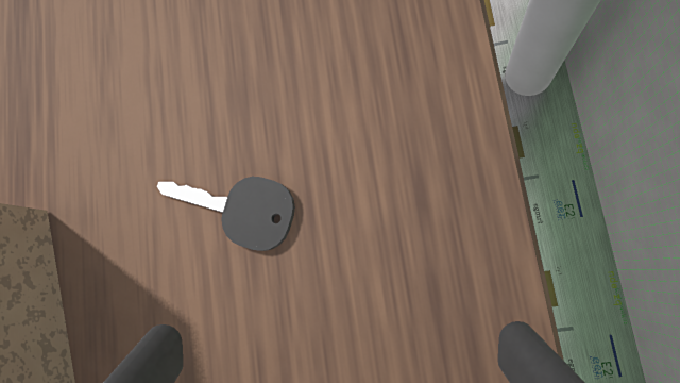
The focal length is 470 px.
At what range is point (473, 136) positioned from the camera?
0.567 ft

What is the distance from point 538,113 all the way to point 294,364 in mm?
878

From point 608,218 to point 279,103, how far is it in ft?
2.74

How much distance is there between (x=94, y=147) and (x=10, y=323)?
77 millimetres

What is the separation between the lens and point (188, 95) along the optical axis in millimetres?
200

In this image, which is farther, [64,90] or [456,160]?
[64,90]

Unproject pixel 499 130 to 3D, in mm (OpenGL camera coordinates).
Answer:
(59, 22, -171)

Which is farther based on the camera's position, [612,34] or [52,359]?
[612,34]

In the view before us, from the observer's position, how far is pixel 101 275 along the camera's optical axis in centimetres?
19.4

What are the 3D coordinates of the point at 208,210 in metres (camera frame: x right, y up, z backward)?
(-0.053, -0.008, -0.189)

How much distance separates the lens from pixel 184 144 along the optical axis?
197 millimetres

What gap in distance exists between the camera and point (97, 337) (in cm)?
19.0

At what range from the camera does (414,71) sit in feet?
0.59

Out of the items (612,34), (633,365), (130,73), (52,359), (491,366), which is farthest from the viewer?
(633,365)

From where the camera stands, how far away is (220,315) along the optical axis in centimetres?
18.1

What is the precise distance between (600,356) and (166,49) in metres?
0.90

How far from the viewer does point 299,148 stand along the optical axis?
18.6 cm
